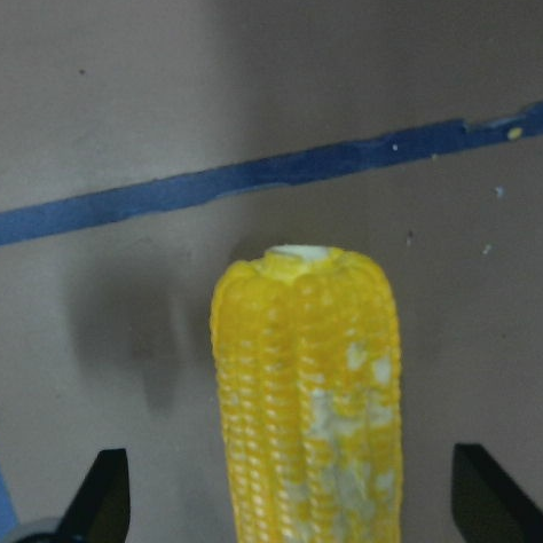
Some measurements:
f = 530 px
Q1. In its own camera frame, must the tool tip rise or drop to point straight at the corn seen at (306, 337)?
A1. up

